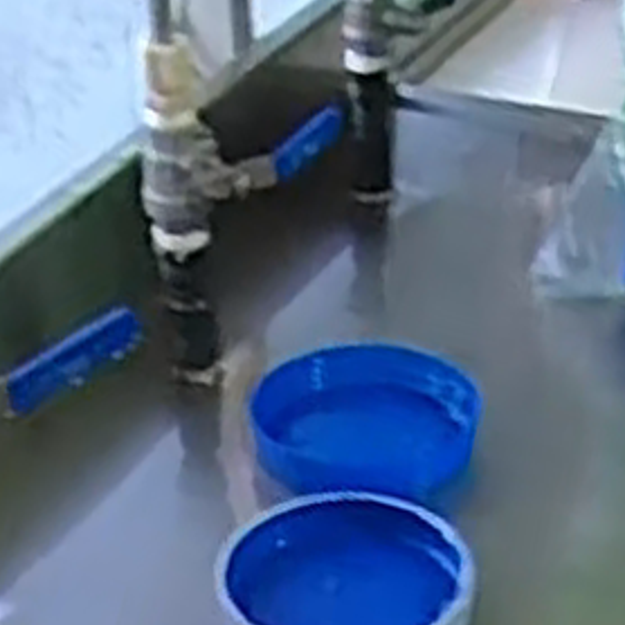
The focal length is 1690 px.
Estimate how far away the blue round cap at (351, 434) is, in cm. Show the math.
Edges: (249, 422), (479, 422)
Actual size ≈ 12.6 cm
Size in pixels = 479 − 249 = 230 px
Distance = focal length × actual size / size in pixels = 1690 × 12.6 / 230 = 92.6 cm
